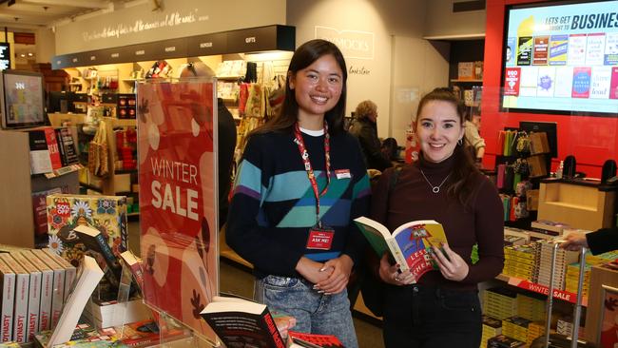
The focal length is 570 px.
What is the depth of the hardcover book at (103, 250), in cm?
188.4
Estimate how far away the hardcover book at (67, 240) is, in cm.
221.1
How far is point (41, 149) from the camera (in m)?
3.277
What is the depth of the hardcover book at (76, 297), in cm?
156.2
